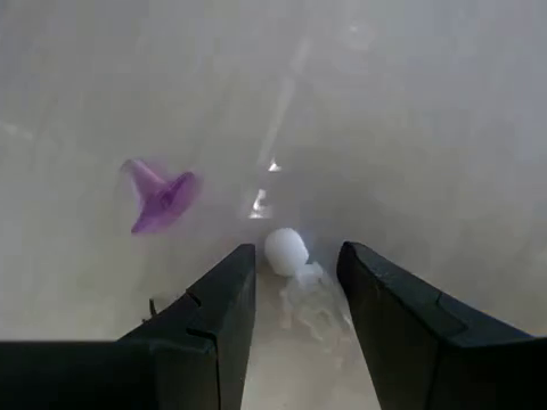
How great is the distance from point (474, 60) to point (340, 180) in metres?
0.05

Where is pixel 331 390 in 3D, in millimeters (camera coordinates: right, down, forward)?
(17, 54, 108)

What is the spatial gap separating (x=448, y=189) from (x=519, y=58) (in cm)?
4.0

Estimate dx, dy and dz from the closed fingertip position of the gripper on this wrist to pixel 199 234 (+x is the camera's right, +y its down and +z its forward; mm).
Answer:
(-33, -9, 0)

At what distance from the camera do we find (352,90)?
104 millimetres

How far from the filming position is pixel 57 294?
0.376 feet

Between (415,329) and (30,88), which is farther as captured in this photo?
(30,88)

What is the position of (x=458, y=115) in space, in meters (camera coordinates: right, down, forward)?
(0.051, -0.025, 0.102)

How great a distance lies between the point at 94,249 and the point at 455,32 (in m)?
0.12

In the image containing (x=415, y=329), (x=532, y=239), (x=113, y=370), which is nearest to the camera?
(x=113, y=370)

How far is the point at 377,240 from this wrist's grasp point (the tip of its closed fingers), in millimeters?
21

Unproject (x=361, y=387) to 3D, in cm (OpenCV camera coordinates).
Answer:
(2.6, 5.3, 10.7)

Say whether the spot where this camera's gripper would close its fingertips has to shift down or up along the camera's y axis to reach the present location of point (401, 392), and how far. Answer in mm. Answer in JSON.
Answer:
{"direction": "down", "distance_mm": 20}

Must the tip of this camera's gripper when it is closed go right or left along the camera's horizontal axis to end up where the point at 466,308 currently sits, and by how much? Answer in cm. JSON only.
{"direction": "right", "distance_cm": 2.6}

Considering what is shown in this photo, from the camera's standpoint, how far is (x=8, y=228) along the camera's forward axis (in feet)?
0.38

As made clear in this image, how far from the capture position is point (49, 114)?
0.11 metres

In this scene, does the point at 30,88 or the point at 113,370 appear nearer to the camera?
the point at 113,370

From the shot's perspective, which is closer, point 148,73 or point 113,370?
point 113,370

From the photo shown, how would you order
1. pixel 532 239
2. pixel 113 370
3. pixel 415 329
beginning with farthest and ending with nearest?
pixel 532 239
pixel 415 329
pixel 113 370

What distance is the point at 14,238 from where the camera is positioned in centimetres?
11.5

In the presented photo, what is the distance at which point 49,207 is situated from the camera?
0.11m

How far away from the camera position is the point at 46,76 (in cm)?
11.2

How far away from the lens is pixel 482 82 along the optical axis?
0.10 m

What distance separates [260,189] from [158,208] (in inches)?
1.21

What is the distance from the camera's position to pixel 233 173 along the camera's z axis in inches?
4.26

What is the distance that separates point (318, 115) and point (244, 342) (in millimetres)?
63
